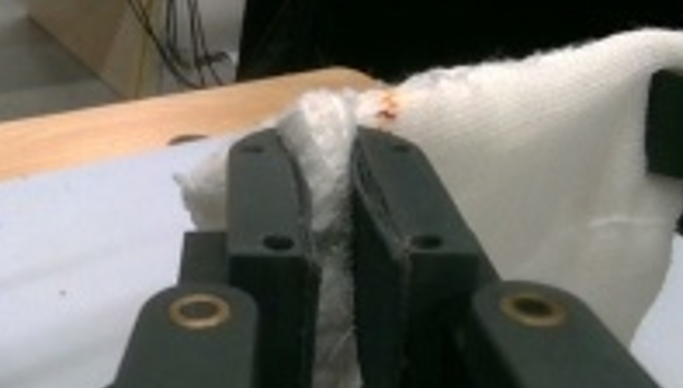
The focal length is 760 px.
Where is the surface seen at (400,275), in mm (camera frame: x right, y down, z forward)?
(6, 8, 79)

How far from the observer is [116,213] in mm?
430

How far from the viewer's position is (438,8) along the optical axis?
63.02 inches

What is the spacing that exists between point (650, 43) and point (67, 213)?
0.335 metres

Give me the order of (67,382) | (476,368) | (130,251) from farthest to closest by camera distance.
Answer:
(130,251) → (67,382) → (476,368)

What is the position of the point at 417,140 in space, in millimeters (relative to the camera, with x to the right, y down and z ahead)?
(13, -10, 136)

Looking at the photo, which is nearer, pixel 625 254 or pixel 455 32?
pixel 625 254

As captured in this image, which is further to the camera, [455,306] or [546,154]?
[546,154]

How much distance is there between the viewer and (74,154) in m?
0.500

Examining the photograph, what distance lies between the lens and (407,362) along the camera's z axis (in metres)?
0.080

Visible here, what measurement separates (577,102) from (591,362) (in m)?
0.105

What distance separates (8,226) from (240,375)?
373mm

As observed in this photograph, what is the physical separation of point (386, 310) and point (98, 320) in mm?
305

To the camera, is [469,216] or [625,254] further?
[625,254]

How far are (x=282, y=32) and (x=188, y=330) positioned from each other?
155.8 cm

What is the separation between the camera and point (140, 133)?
1.787 ft

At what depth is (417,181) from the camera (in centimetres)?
9.5

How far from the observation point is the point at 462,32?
1572 mm

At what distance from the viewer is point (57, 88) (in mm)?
1790

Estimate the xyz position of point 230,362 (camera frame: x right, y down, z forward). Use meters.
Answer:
(-0.009, 0.014, 0.063)

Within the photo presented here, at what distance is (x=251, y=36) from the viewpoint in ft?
5.278

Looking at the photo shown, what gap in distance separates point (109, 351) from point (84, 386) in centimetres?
2.4

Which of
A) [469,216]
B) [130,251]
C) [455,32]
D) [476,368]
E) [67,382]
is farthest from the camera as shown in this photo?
[455,32]
